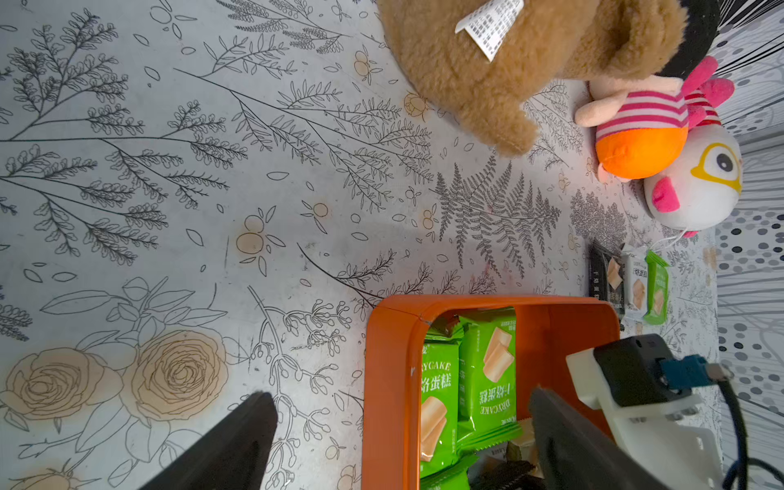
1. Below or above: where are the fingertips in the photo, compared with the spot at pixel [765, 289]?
below
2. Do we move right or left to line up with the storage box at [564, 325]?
right
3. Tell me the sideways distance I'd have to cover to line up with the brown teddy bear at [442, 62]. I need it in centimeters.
2.7 cm right
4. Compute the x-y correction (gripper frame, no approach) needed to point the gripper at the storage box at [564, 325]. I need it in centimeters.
15.0 cm right / 8.2 cm down
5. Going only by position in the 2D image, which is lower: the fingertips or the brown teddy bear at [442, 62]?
the fingertips
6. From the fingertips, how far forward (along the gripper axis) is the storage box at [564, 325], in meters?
0.127 m
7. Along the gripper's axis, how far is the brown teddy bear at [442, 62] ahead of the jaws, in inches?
5.1 in
